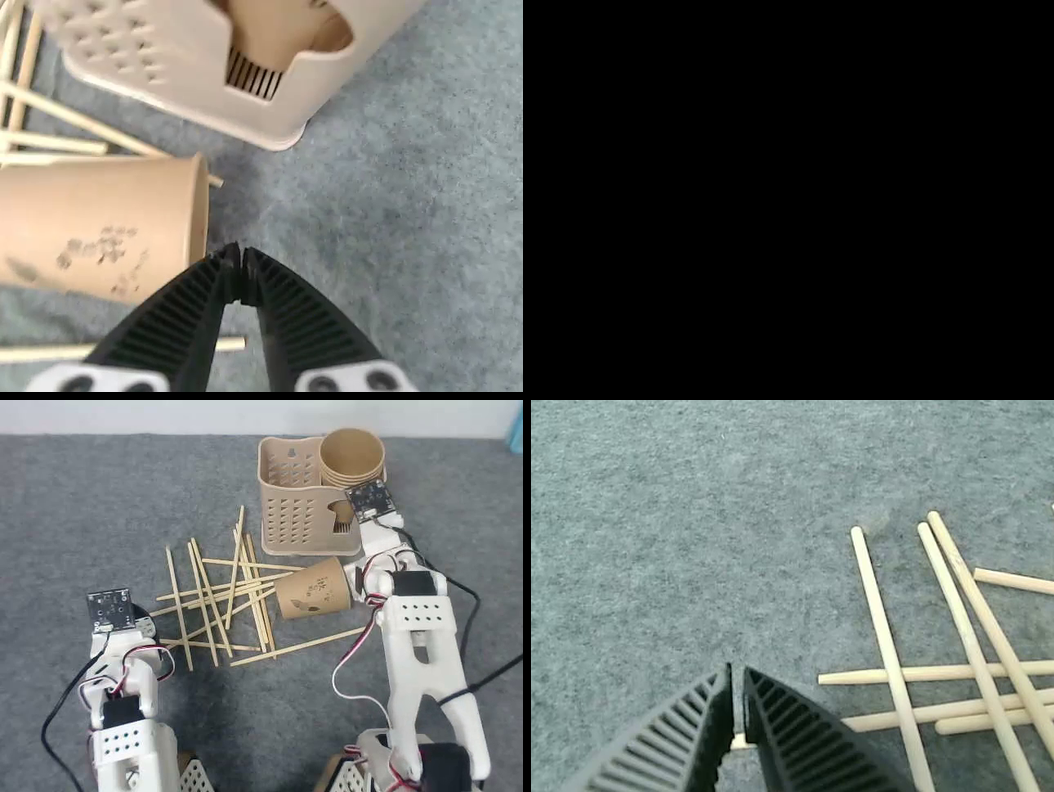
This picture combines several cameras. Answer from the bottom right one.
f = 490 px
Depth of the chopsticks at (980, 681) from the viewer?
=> Around 17.7 cm.
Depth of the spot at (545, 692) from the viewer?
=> Around 18.4 cm.
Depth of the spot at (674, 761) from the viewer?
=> Around 9.3 cm.
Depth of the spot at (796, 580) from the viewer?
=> Around 21.2 cm.
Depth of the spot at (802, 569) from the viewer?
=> Around 21.5 cm.
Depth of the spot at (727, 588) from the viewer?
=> Around 20.9 cm.
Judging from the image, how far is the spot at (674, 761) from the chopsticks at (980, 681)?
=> Around 12.3 cm.
